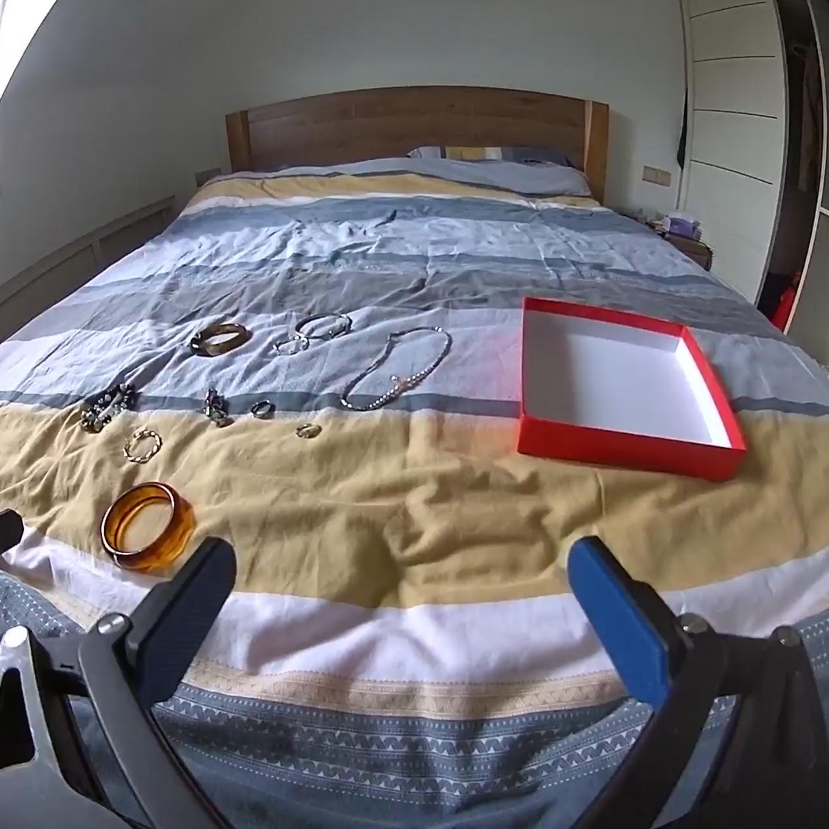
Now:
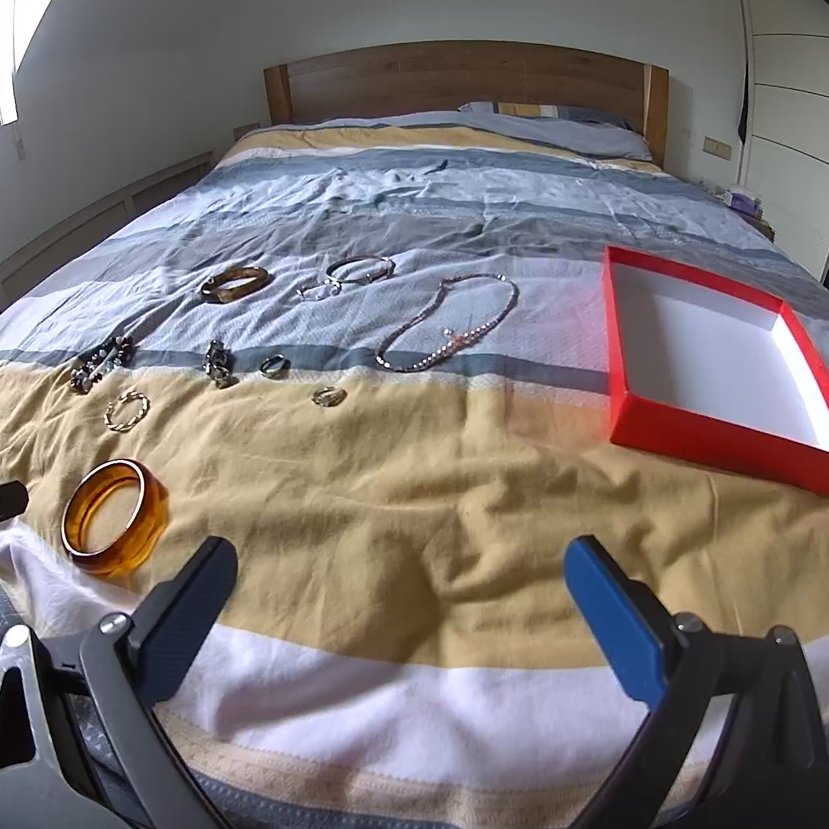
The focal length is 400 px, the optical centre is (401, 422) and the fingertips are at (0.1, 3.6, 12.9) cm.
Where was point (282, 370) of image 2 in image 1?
[269, 412]
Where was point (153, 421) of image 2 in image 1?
[167, 453]
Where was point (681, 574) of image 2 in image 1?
[575, 542]
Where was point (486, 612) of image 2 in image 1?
[430, 570]
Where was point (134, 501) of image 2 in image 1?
[164, 512]
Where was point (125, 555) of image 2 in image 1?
[162, 552]
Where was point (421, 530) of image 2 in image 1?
[380, 517]
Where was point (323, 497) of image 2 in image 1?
[312, 499]
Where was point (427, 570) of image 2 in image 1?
[386, 543]
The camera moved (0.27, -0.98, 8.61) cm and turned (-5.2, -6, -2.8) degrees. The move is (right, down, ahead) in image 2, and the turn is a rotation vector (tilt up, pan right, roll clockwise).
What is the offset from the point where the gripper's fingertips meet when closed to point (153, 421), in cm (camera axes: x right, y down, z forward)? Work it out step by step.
In image 1: (167, 453)
Lens distortion: noticeable, but triangulation still works here
With the camera's turn undone = (167, 453) rotated by (5.2, 6, 2.8) degrees = (220, 406)
Parallax in x = 220 - 153 = 67 px
Pixels from centre = 220 - 401 = -181 px
Depth = (focal length * move right - pixels from centre * move ahead) / parallax = (400 * 0.27 - (-181) * 8.61) / 67 = (108 - (-1558.41)) / 67 = 1666.41 / 67 = 24.9 cm
Right of the camera ~ -18.0 cm
Down from the camera ~ -0.1 cm
Offset = (right, down, depth) - fingertips = (-18.0, -0.1, 24.9) - (0.1, 3.6, 12.9) = (-18.1, -3.7, 12.0) cm
Would the fingertips close on that exact spot? no
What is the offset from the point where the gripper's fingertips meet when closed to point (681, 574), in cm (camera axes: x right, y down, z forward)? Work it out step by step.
In image 1: (575, 542)
Lens distortion: too large to triangulate
Depth by eye ~ 14.7 cm
Right of the camera ~ 13.5 cm
Down from the camera ~ 7.3 cm
Offset = (right, down, depth) - fingertips = (13.5, 7.3, 14.7) - (0.1, 3.6, 12.9) = (13.4, 3.7, 1.8) cm
Would the fingertips close on that exact spot? no
